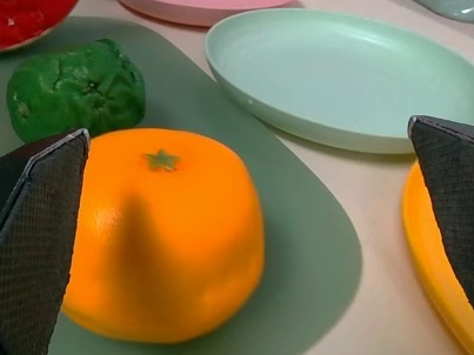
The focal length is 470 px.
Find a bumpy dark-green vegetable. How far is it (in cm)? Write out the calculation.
Pixel: (87, 87)
Edges: (9, 108), (142, 77)
Span in pixels = √((142 - 9)² + (108 - 77)²) = 137 px
True span ≈ 6.2 cm
Depth = focal length · true span / span in pixels = 470 · 6.2 / 137 = 21.3 cm
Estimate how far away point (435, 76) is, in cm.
33.5
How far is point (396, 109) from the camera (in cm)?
30.1
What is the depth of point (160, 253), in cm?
12.5
